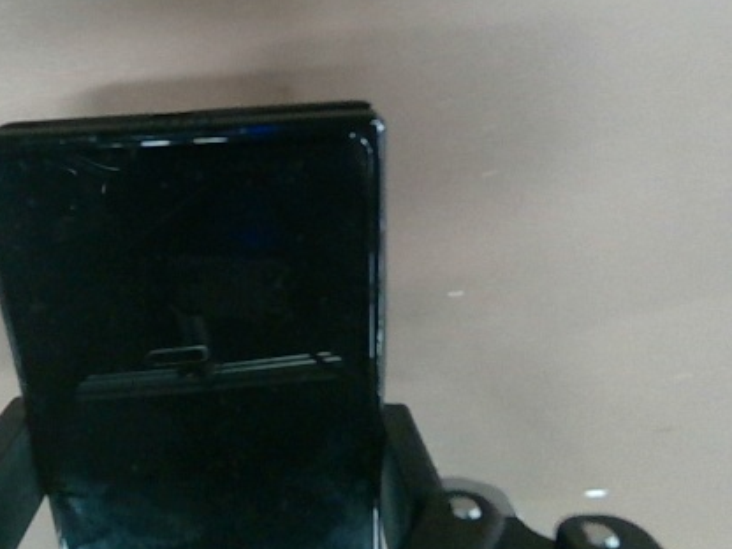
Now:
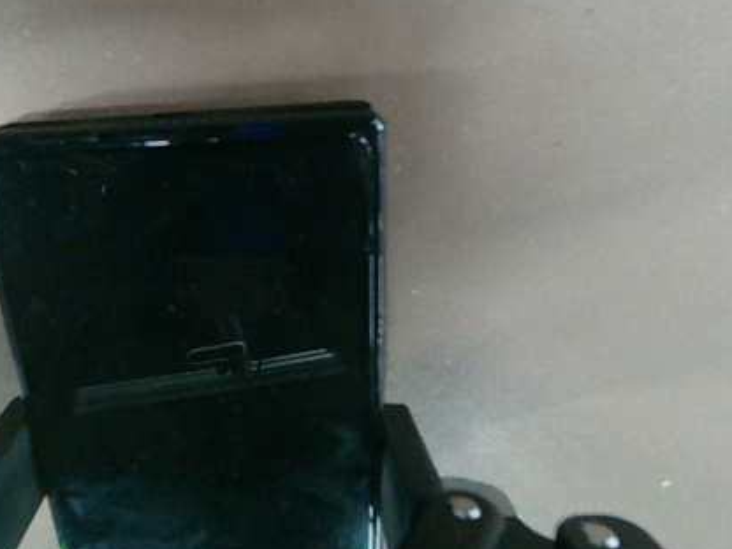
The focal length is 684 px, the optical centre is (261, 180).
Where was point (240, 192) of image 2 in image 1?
moved
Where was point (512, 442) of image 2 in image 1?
hidden
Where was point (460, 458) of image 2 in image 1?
hidden
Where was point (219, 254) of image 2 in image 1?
moved
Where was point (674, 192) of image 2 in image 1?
hidden
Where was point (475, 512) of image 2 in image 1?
on the gripper
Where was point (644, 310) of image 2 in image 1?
hidden
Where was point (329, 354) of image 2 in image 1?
moved
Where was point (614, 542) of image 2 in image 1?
on the gripper
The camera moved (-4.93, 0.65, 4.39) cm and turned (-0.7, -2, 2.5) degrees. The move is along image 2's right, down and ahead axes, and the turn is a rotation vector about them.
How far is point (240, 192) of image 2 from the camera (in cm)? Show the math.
Same point in image 1: it moved, so can't triangulate
Estimated depth ≈ 11.6 cm
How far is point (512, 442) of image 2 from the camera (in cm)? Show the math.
Same point in image 1: hidden, so can't triangulate
Estimated depth ≈ 16.4 cm
